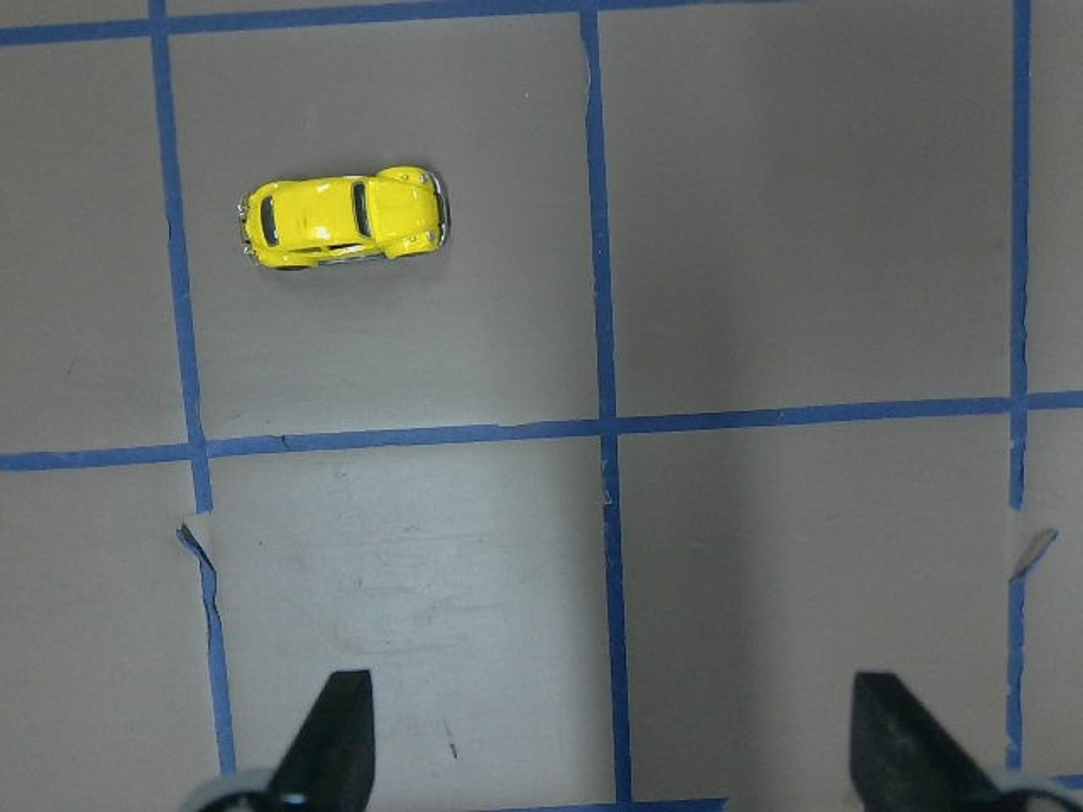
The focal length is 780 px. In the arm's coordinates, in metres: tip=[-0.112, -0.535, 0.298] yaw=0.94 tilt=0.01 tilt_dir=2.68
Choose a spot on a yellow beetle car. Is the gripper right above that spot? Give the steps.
Yellow beetle car: at (298, 224)
Going straight down, the gripper lands at: (568, 457)
Error right in the picture ≈ -0.145 m
Error up in the picture ≈ 0.133 m
Picture right, in the arm's axes = (cos(yaw), sin(yaw)) = (cos(0.94), sin(0.94)) = (0.590, 0.808)
Picture up, in the arm's axes = (-sin(yaw), cos(yaw)) = (-0.808, 0.590)
Move = error right · picture right + error up · picture up = -0.145 · (0.590, 0.808) + 0.133 · (-0.808, 0.590) = (-0.193, -0.039) m
Target = tip + move = (-0.112, -0.535) + (-0.193, -0.039) = (-0.305, -0.574) m
Distance to move = √((-0.193)² + (-0.039)²) = 0.197 m
Lined up (within 0.02 m)? 0.197 ≥ 0.02, so no
